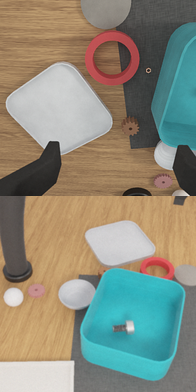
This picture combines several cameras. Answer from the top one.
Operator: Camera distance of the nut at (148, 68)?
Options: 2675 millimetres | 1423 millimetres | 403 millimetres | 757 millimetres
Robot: 403 millimetres
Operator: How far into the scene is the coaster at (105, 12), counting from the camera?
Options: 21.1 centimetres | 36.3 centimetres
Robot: 36.3 centimetres
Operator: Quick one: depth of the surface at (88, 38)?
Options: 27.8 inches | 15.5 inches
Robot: 15.5 inches
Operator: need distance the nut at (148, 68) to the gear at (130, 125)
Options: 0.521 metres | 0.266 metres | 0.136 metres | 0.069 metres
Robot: 0.136 metres
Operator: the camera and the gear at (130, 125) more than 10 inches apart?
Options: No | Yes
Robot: Yes
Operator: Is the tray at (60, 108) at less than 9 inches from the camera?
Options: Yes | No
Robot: No
